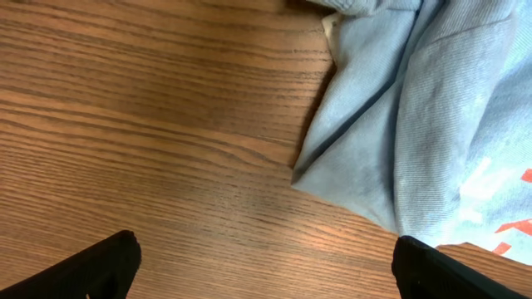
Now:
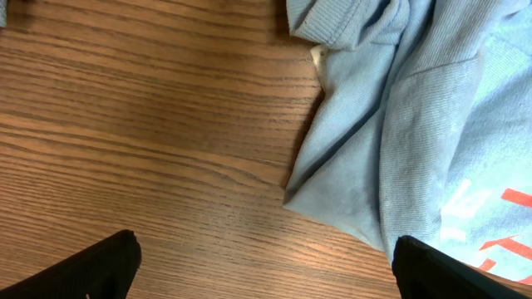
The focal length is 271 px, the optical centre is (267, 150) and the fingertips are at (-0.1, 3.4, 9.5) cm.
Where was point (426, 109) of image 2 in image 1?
[449, 78]
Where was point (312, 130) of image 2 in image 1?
[322, 106]
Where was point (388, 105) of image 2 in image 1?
[406, 77]
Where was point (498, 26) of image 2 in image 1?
out of view
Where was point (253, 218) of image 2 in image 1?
[260, 198]
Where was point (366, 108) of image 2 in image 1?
[382, 81]
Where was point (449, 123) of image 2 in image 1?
[474, 93]
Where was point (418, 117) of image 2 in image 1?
[440, 88]
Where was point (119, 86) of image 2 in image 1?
[120, 60]
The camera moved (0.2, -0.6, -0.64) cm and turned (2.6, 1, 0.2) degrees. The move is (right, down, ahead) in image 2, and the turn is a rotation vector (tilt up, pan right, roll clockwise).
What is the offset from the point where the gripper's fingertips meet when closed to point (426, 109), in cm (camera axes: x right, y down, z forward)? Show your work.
In image 1: (449, 78)
Lens distortion: small
Without the rotation = (449, 78) rotated by (-2.6, -1, -0.2) degrees = (440, 91)
Disparity in y = 91 − 109 = -18 px
Pixels from centre = 91 − 150 = -59 px
Depth = (focal length × move down − pixels from centre × move ahead) ÷ disparity = (271 × (-0.6) − (-59) × (-0.64)) ÷ (-18) = (-162.6 − 37.76) ÷ (-18) = -200.36 ÷ (-18) = 11.1 cm
Right of the camera = (x − centre x) × depth ÷ focal length = (426 − 267) × 11.1 ÷ 271 = 6.5 cm
Down from the camera = (y − centre y) × depth ÷ focal length = (109 − 150) × 11.1 ÷ 271 = -1.7 cm
Offset = (right, down, depth) − fingertips = (6.5, -1.7, 11.1) − (-0.1, 3.4, 9.5) = (6.6, -5.1, 1.6) cm
Between the fingers? no
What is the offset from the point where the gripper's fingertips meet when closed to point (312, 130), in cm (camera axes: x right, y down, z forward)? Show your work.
In image 1: (322, 106)
Lens distortion: small
Without the rotation = (322, 106) rotated by (-2.6, -1, -0.2) degrees = (317, 118)
Disparity in y = 118 − 130 = -12 px
Pixels from centre = 118 − 150 = -32 px
Depth = (focal length × move down − pixels from centre × move ahead) ÷ disparity = (271 × (-0.6) − (-32) × (-0.64)) ÷ (-12) = (-162.6 − 20.48) ÷ (-12) = -183.08 ÷ (-12) = 15.3 cm
Right of the camera = (x − centre x) × depth ÷ focal length = (312 − 267) × 15.3 ÷ 271 = 2.5 cm
Down from the camera = (y − centre y) × depth ÷ focal length = (130 − 150) × 15.3 ÷ 271 = -1.1 cm
Offset = (right, down, depth) − fingertips = (2.5, -1.1, 15.3) − (-0.1, 3.4, 9.5) = (2.6, -4.5, 5.8) cm
Between the fingers? no
